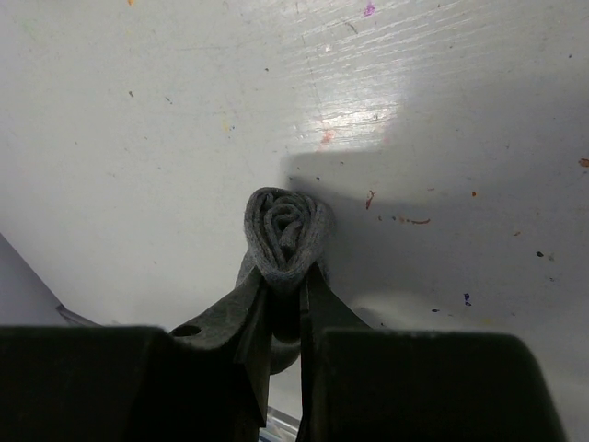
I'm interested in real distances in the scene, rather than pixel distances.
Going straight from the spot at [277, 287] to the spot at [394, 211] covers 2 inches.
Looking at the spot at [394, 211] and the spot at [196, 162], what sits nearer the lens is the spot at [394, 211].
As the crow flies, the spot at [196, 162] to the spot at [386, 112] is 4 inches.
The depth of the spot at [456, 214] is 5 inches.
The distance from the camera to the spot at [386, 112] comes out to 4 inches.
